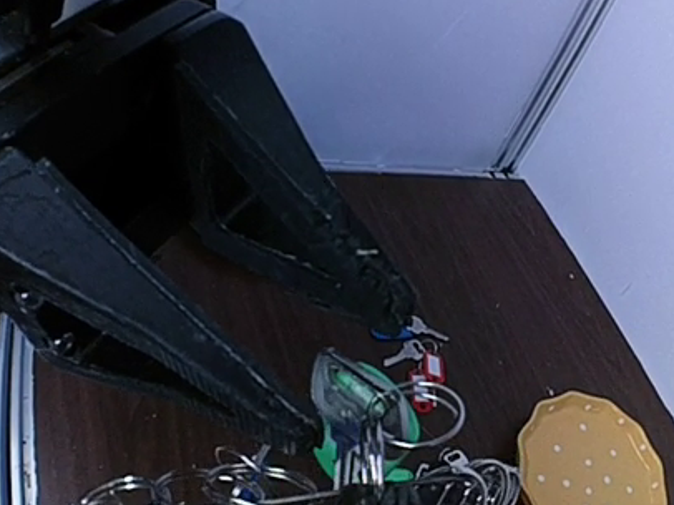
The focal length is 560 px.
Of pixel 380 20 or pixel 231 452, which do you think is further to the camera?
pixel 380 20

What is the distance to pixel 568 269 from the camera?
75.2 centimetres

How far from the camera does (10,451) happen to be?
39.1 centimetres

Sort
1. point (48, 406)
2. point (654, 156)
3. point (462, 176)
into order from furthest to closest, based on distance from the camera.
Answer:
point (462, 176) → point (654, 156) → point (48, 406)

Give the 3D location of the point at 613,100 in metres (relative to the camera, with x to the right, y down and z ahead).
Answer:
(0.388, -0.209, 0.705)

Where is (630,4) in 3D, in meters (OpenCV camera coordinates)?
(0.409, -0.343, 0.660)

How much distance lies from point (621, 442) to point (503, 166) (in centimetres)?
51.7

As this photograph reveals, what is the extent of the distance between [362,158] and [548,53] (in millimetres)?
327

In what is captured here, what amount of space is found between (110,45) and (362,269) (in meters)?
0.072

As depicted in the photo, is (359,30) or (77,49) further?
(359,30)

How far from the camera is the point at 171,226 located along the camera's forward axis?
0.498 ft

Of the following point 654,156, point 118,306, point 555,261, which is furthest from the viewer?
point 555,261

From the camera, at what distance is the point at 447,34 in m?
0.704

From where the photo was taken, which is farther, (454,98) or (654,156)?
(454,98)

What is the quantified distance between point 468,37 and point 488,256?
30.0cm

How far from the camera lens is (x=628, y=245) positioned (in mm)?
696

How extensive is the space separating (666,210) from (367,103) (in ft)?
1.408

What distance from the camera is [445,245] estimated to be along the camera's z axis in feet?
2.337

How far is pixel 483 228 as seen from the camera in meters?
0.755

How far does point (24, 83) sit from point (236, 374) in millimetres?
73

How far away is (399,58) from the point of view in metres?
0.718

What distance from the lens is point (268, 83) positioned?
0.380ft

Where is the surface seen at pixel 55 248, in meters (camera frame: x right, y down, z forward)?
(-0.048, 0.000, 0.089)
